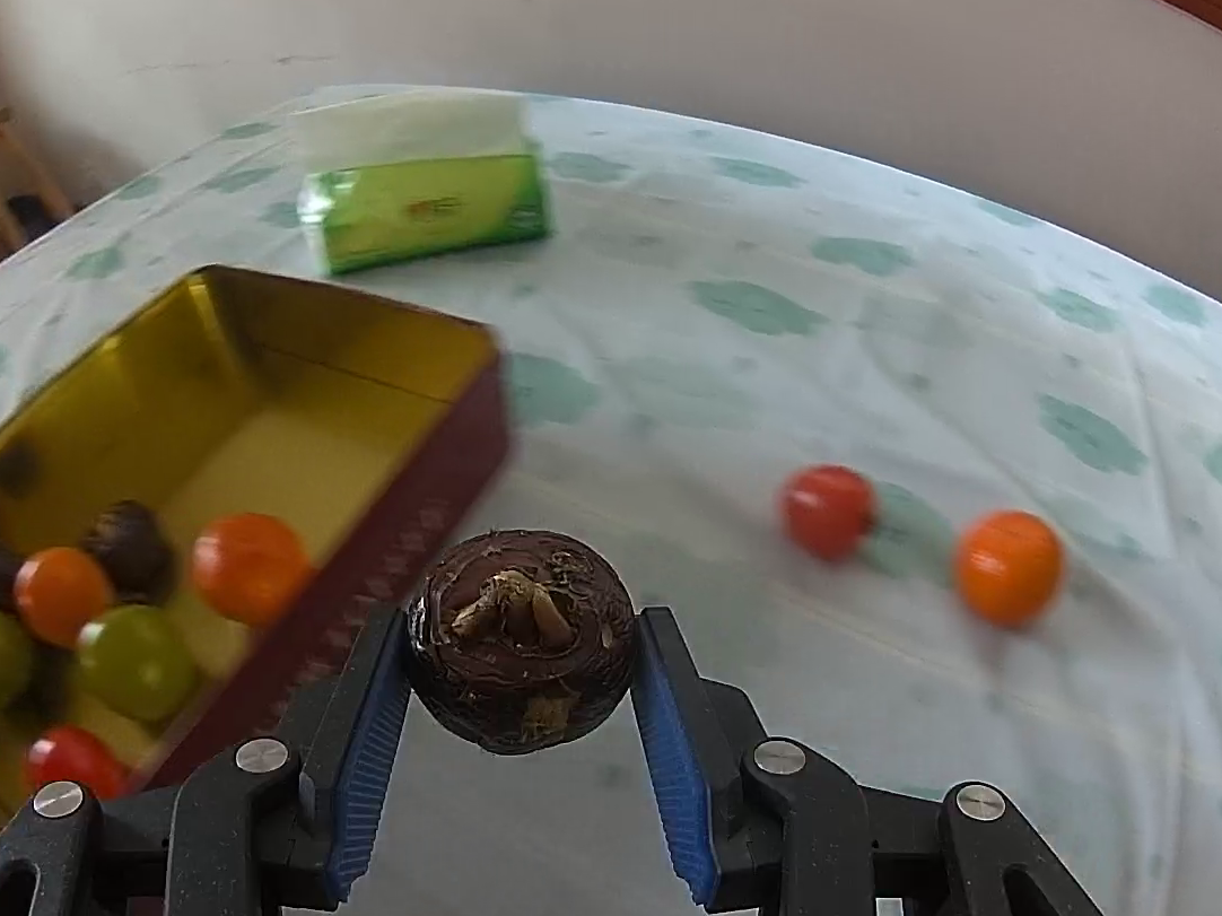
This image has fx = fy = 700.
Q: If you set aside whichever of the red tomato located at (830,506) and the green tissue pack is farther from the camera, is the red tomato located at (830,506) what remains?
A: Yes.
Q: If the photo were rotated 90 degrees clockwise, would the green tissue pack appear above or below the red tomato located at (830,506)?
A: Above.
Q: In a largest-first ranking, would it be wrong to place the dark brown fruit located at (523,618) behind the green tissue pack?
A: No.
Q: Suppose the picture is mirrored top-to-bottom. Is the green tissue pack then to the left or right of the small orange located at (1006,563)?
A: Left.
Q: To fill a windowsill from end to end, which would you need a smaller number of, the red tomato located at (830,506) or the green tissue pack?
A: The green tissue pack.
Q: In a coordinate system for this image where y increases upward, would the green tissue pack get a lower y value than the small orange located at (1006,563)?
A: No.
